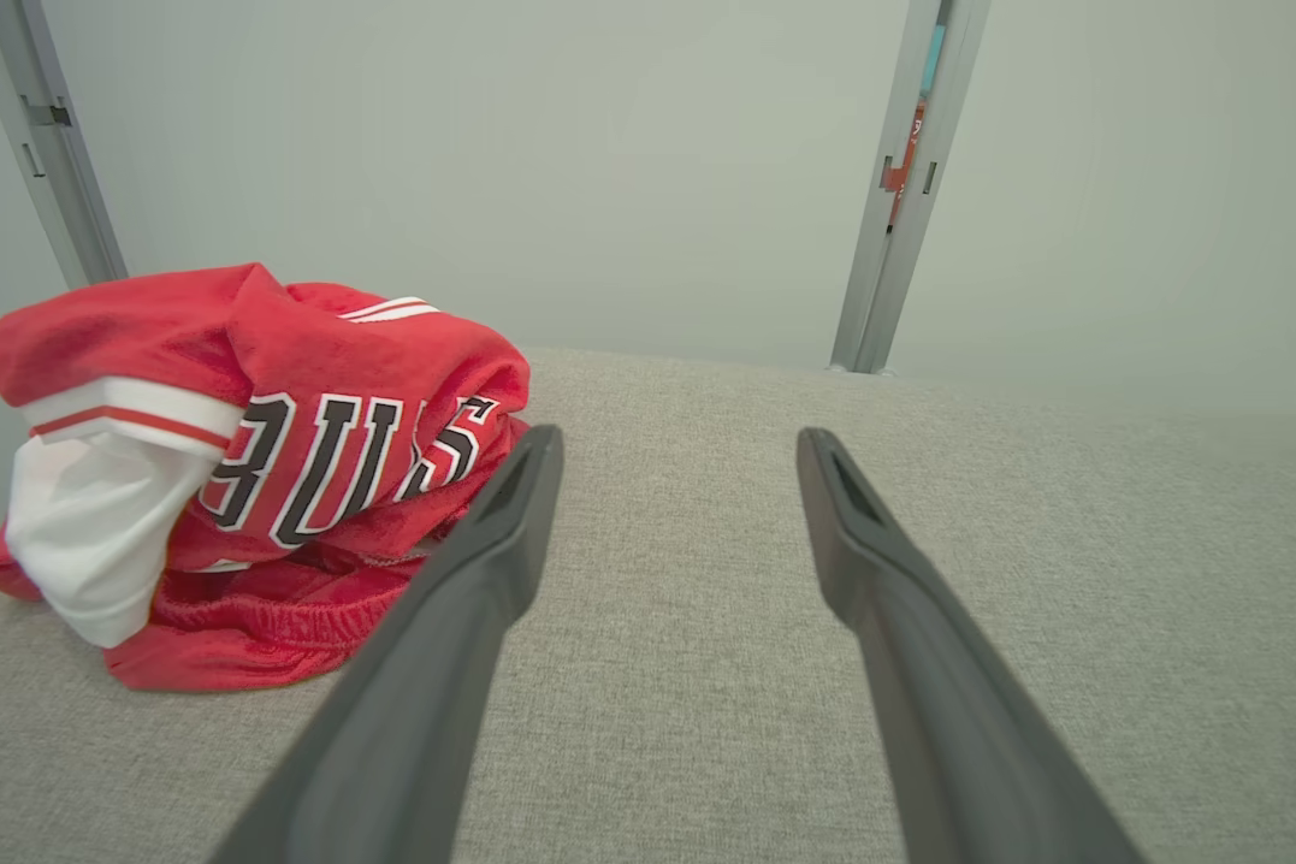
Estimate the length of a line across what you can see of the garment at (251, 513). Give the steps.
Physical size ≈ 14.7 cm
Edge pixels: (244, 687), (261, 268)
Apparent size = √((261 - 244)² + (687 - 268)²) = 419 px
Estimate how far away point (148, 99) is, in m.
0.654
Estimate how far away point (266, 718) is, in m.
0.197
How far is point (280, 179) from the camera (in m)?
0.695
